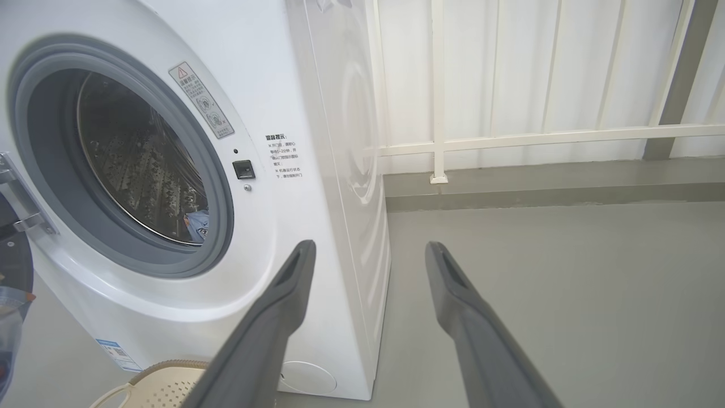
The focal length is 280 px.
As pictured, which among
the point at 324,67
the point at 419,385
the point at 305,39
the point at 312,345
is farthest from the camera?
the point at 419,385

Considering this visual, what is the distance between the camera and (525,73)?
3.384 feet

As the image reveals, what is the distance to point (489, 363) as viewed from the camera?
62mm

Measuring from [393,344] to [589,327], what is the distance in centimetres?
42.8

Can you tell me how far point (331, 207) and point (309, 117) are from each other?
0.10 metres

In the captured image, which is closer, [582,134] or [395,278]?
[395,278]

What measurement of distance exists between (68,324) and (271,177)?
1.04 m

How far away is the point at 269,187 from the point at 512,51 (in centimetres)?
114.0

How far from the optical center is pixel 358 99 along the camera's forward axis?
475 millimetres

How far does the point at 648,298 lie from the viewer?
616 millimetres

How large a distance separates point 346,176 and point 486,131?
1.01m

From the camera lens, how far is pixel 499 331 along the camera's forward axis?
0.07 meters

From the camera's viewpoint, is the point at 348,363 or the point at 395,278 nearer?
the point at 348,363

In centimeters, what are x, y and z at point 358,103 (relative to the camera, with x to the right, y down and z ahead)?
(-0.3, -20.9, 47.4)

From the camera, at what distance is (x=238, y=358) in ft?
0.20

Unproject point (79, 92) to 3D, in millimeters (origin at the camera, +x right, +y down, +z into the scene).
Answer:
(-417, -199, 395)

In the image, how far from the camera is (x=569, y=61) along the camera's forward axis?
0.97 metres

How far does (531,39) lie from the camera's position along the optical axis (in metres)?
0.98

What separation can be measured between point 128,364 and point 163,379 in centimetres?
19.7

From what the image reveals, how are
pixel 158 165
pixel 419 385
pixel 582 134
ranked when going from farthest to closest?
pixel 582 134
pixel 158 165
pixel 419 385

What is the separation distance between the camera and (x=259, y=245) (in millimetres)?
376

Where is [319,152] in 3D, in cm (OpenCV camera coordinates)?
(-4.3, -7.8, 29.5)

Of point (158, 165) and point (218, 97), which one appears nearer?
point (218, 97)
